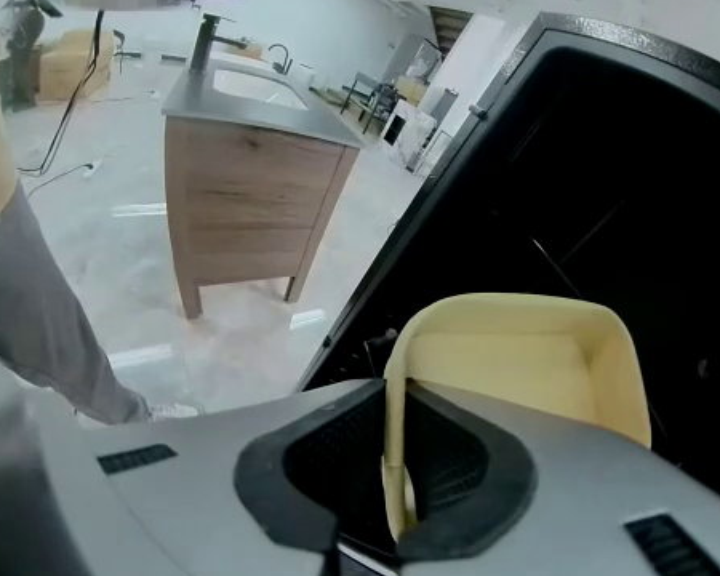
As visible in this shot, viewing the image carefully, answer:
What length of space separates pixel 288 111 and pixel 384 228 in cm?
146.3

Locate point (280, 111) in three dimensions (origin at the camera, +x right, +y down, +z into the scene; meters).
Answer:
(-0.217, -0.444, 0.524)

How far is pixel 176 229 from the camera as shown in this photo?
559 millimetres

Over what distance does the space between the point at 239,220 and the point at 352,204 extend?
1.470 m

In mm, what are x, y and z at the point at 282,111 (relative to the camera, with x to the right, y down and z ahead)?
(-215, -448, 529)

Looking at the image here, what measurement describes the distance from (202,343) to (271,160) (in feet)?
2.377

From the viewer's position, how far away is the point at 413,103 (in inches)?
130.71

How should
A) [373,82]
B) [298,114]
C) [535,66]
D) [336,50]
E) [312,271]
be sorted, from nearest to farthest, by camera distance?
[535,66], [298,114], [312,271], [373,82], [336,50]

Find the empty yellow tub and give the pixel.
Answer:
(522, 372)

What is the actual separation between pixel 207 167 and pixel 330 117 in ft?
1.317

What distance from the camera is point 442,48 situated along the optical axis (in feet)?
10.760

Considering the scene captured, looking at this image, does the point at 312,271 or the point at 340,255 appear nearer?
the point at 312,271

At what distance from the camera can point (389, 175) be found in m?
2.838

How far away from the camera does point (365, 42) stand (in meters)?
3.828

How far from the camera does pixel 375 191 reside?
2.347 metres

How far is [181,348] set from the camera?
819 mm

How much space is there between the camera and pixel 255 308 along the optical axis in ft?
3.455
